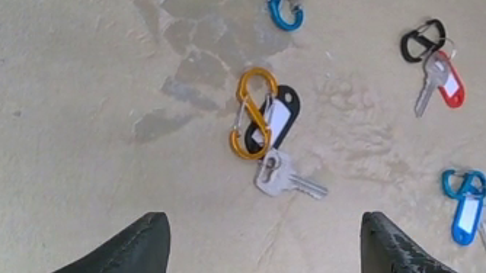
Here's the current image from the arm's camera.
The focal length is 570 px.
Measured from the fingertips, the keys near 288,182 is 178 mm away.
